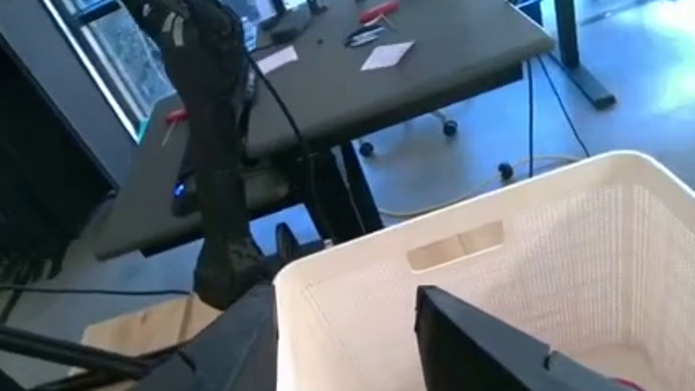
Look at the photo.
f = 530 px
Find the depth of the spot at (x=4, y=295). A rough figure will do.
about 269 cm
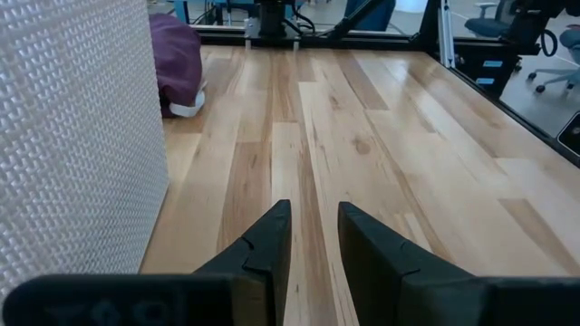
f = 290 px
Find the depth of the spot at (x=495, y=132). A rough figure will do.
about 41 cm
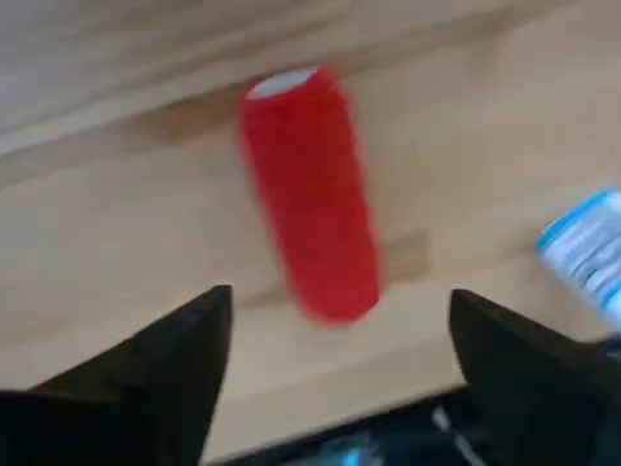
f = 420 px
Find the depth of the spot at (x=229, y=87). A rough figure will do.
about 17 cm
